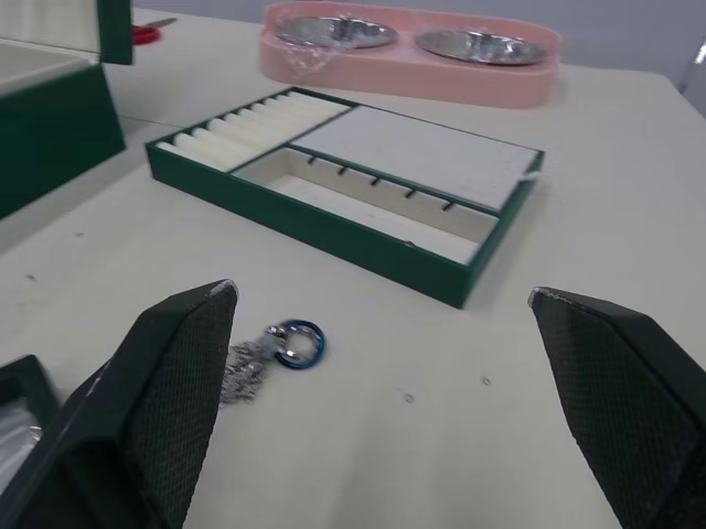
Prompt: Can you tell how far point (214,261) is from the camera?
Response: 22 centimetres

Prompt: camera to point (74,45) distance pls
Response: 30 centimetres

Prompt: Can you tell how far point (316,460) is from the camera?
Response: 14 centimetres

